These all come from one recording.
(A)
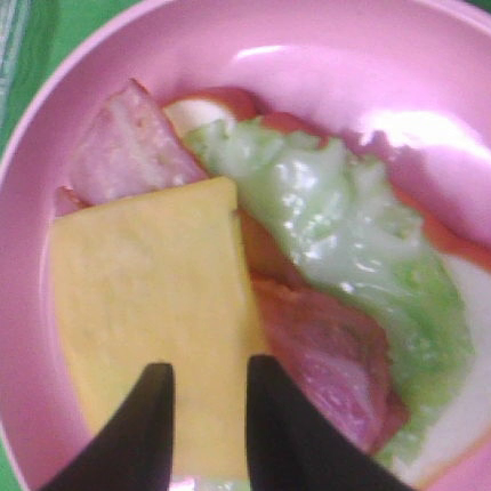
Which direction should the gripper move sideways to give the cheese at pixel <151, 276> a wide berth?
Right.
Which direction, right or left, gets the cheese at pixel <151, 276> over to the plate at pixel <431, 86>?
Right.
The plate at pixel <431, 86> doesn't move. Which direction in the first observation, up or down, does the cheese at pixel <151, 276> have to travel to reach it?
Up.
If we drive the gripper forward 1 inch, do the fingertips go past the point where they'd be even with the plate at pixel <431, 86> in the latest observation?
No.
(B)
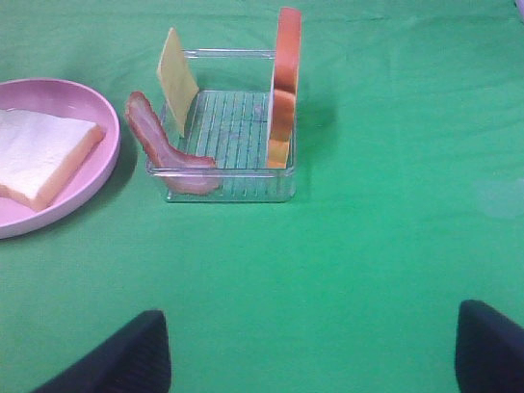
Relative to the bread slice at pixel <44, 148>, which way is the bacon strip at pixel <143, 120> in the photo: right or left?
Right.
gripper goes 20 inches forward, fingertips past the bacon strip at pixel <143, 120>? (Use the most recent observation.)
Yes.
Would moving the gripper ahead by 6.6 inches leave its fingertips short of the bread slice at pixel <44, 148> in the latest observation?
Yes.
